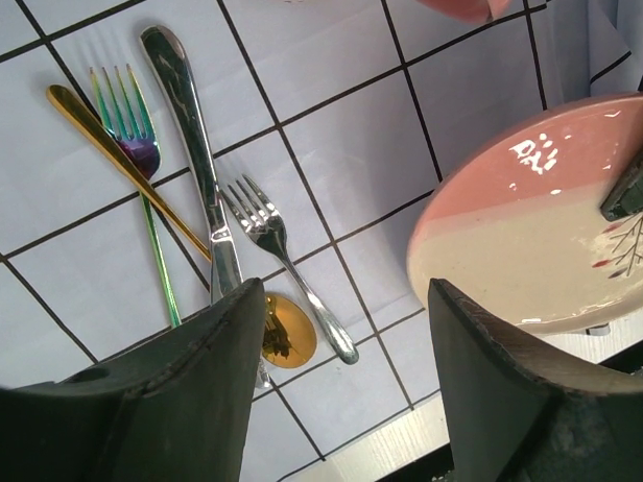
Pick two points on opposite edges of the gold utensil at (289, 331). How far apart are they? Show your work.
True size ≈ 4.2 cm
Edge pixels: (287, 368), (292, 302)
Size in pixels = √((292 - 287)² + (368 - 302)²) = 66 px
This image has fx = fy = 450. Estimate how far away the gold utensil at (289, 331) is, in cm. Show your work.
Depth = focal length × true size / size in pixels = 450 × 4.2 / 66 = 28.6 cm
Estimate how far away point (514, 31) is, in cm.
27.7
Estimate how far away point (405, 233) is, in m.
0.308
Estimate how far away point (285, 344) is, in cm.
28.5
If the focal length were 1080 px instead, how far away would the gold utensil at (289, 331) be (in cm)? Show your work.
Depth = focal length × true size / size in pixels = 1080 × 4.2 / 66 = 68.7 cm
